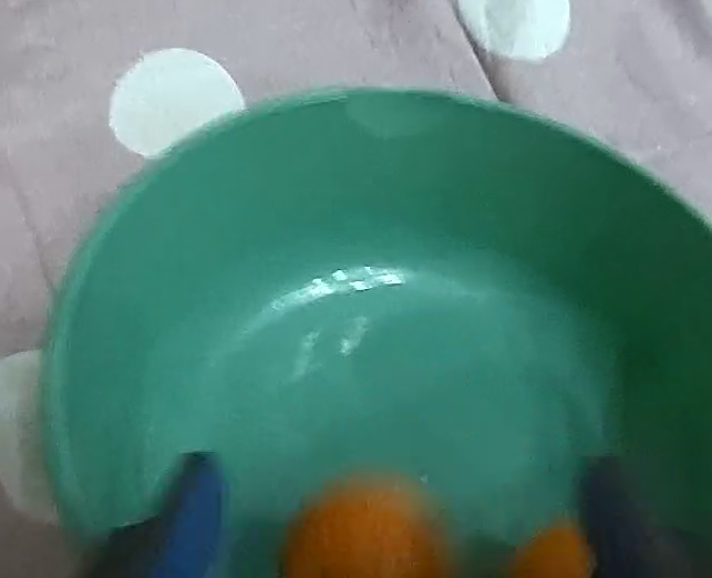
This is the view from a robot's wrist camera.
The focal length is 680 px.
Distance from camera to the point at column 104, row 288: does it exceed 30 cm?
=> nope
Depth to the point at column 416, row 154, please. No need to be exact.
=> 23 cm
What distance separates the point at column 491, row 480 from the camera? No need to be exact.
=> 22 cm
